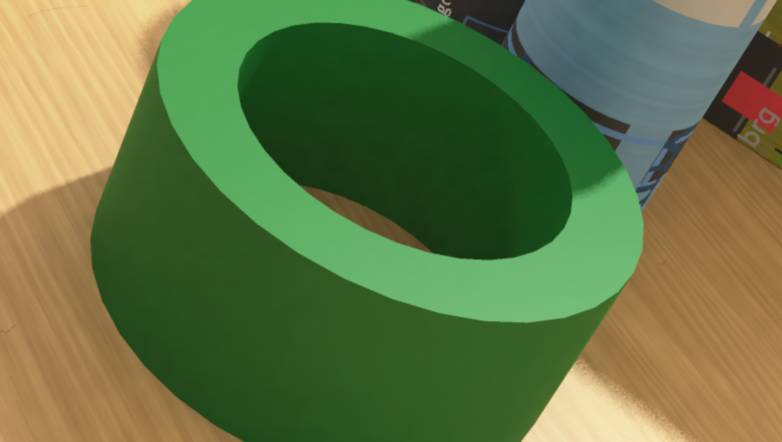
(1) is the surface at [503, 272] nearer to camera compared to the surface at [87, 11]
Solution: yes
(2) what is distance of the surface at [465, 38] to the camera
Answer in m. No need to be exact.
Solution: 0.39
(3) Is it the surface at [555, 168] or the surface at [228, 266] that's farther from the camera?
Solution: surface at [555, 168]
